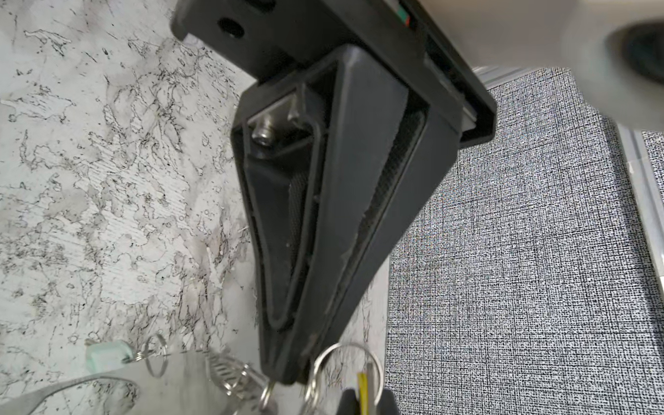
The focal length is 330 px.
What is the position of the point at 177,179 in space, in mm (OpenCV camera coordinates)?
(-168, -28, 396)

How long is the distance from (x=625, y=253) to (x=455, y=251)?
11.42 inches

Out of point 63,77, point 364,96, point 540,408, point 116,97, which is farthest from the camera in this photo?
point 540,408

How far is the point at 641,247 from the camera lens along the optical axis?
47.6 centimetres

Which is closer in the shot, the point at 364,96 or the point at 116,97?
the point at 364,96

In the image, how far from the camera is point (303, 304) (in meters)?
0.087

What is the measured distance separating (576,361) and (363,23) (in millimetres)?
616

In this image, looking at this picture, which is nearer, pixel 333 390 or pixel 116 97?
pixel 116 97

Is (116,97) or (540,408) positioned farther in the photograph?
(540,408)

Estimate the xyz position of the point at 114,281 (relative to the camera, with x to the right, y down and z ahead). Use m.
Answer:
(-0.196, 0.064, 0.330)

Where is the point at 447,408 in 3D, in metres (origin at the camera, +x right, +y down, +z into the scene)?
(0.214, 0.345, 0.576)

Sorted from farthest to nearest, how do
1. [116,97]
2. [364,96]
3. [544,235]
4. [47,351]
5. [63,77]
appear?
[544,235] > [116,97] > [63,77] > [47,351] > [364,96]

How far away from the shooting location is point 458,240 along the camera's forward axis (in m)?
0.689

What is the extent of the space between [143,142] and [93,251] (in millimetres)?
115

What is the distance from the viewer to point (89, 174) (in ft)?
1.098

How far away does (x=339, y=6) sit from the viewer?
0.243ft

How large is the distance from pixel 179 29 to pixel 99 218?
0.284 metres

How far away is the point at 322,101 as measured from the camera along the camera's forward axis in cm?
9.0

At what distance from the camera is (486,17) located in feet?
0.263

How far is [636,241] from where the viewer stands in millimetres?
485

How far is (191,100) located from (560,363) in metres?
0.649

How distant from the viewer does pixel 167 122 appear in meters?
0.402

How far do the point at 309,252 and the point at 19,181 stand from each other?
12.53 inches
